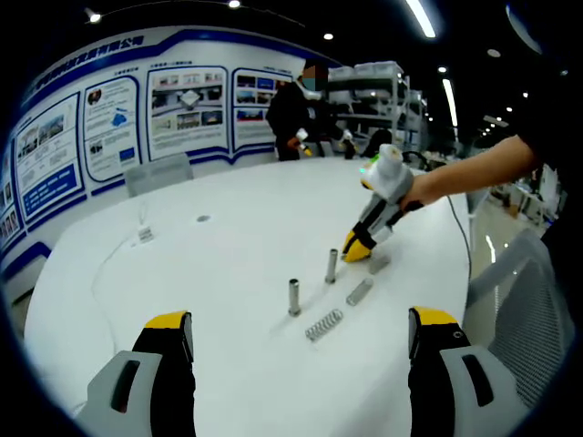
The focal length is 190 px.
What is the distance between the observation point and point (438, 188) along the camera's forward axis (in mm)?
241

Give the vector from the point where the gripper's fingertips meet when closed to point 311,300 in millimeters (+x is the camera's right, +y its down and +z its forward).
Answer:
(17, 52, 142)

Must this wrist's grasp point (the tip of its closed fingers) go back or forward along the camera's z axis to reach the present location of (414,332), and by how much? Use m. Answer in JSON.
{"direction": "back", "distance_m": 0.043}

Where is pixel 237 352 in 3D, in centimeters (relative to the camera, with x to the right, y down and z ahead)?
(-6.9, 15.0, 17.9)

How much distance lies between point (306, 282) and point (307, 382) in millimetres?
158

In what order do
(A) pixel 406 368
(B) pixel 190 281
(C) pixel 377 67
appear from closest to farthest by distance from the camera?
1. (A) pixel 406 368
2. (B) pixel 190 281
3. (C) pixel 377 67

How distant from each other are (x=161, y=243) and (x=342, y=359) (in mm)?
432

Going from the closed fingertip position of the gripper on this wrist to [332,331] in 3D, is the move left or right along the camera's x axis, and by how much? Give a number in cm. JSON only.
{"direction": "right", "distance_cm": 4.1}

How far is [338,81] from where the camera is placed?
2.132 m

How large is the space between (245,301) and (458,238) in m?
0.542

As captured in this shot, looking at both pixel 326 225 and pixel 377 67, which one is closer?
pixel 326 225

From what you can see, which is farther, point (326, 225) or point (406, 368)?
point (326, 225)

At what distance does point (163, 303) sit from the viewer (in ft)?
0.745

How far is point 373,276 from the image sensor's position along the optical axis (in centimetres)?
29.8

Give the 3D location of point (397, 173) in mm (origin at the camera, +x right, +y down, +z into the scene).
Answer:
(145, -72, 246)

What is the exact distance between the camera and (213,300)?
24.8 centimetres

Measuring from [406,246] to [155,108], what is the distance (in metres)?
2.265

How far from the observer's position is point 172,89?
1.330m

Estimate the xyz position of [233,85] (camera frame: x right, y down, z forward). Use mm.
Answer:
(-751, -1631, 1768)

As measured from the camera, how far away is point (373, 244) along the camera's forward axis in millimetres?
301

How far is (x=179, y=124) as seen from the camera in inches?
61.79

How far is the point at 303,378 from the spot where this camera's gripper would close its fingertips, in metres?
0.112

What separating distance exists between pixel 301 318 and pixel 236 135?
2.332m

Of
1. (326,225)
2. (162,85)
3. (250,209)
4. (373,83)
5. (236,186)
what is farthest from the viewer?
(373,83)

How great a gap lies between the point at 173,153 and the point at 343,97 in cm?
266.6

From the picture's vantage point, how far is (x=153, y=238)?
39.1 centimetres

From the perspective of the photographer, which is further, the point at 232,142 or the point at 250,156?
the point at 250,156
